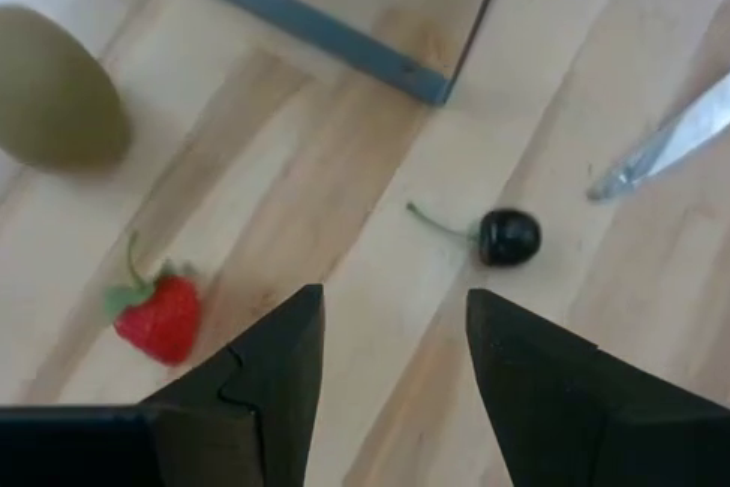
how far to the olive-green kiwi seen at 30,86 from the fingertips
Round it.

16cm.

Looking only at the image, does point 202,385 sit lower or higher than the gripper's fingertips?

Lower.

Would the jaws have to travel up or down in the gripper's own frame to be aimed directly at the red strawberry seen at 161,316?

Down.

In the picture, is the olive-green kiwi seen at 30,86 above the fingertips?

Yes.

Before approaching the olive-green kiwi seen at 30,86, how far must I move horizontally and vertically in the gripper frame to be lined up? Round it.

Left 13cm, then up 4cm.

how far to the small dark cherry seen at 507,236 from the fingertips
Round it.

9cm.

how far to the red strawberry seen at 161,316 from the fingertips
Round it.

10cm.

